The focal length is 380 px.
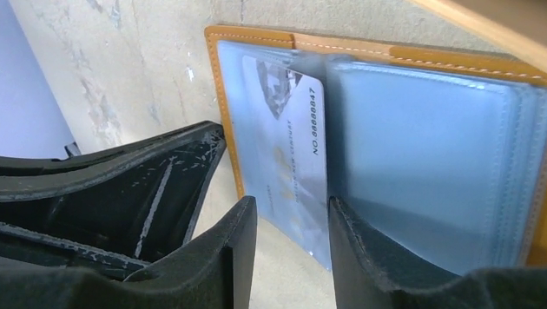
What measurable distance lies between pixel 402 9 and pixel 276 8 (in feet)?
0.177

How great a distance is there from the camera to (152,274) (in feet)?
0.247

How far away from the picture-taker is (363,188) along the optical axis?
0.450ft

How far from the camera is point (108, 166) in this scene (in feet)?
0.572

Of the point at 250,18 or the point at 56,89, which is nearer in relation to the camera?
the point at 250,18

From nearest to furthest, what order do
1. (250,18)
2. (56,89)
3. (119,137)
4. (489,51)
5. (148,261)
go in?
(489,51), (250,18), (148,261), (119,137), (56,89)

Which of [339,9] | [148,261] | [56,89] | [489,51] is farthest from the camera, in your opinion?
[56,89]

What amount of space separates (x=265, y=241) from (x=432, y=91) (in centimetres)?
17.1

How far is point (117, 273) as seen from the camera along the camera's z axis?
17.1 cm

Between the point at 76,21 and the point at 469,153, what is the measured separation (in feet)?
1.095

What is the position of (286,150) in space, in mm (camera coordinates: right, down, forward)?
(6, -2, 158)

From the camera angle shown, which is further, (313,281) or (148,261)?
(313,281)

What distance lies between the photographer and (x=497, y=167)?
9.5 centimetres

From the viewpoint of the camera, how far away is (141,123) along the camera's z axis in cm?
32.2

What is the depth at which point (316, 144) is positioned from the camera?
5.53 inches

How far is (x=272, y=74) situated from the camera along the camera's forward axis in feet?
0.477

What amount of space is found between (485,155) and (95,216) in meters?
0.159

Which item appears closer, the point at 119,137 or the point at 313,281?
the point at 313,281

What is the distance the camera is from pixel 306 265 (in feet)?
0.723

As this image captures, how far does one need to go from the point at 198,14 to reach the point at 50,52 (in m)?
0.344

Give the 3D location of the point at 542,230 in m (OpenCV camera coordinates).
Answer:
(0.071, 0.020, 0.094)

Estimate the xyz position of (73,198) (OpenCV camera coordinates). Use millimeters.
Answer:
(-85, 19, 165)
